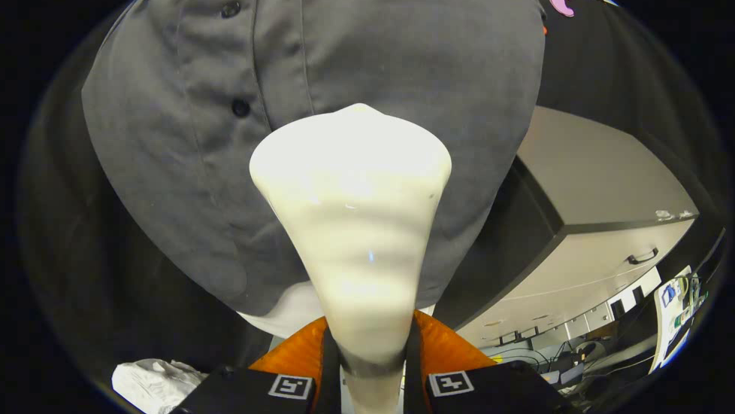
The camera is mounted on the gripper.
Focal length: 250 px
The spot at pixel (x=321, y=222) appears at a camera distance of 11.3 cm.
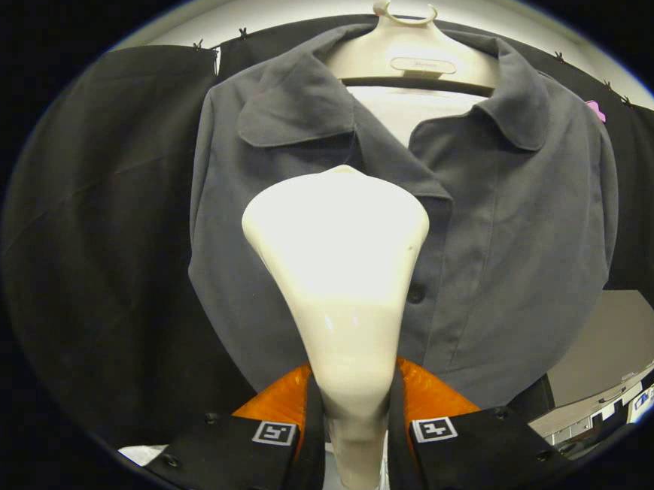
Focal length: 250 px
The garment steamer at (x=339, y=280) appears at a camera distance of 10.8 cm.
